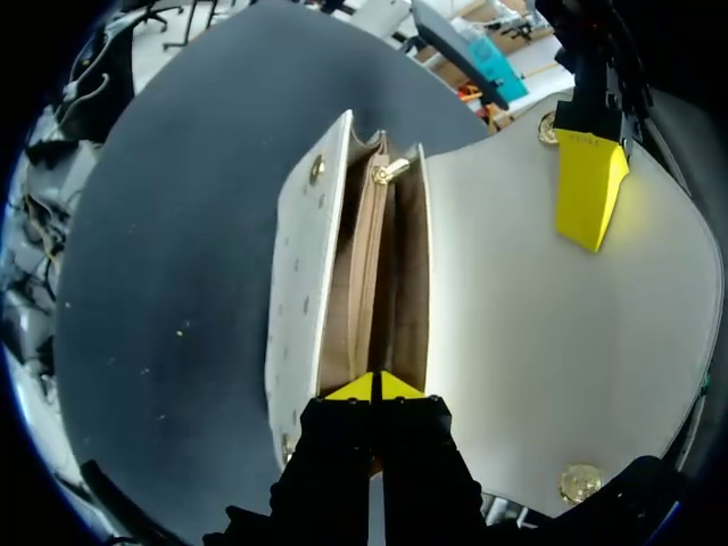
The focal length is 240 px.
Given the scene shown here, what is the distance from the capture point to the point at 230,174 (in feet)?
0.545

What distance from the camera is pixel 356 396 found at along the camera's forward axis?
84 mm

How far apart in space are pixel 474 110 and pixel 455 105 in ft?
2.946

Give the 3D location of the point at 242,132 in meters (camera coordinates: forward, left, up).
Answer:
(0.172, 0.128, 0.144)

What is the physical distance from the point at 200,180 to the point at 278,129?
9.6 centimetres

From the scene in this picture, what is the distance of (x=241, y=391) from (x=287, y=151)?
0.220m

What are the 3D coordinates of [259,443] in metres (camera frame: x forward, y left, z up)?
(0.154, 0.099, -0.136)

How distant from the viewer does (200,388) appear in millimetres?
136

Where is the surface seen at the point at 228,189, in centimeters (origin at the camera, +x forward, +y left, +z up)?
(16.5, 12.6, 7.9)

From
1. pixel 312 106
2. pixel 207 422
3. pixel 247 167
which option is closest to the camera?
pixel 207 422

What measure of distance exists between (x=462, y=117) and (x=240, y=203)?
53.8 cm

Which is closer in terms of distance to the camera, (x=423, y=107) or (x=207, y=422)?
(x=207, y=422)

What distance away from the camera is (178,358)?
12.9 centimetres

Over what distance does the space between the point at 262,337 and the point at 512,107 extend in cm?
359.4

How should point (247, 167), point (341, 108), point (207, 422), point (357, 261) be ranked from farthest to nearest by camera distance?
point (341, 108) → point (247, 167) → point (207, 422) → point (357, 261)

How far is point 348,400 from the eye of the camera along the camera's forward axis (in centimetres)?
7.8

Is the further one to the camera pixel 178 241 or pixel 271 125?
pixel 271 125

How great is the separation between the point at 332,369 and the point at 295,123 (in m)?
0.244

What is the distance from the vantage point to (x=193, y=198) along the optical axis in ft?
0.481

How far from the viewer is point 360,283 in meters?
0.106

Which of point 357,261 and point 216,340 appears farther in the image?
point 216,340

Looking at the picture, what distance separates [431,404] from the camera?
76mm

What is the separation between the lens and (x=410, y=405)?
76 millimetres
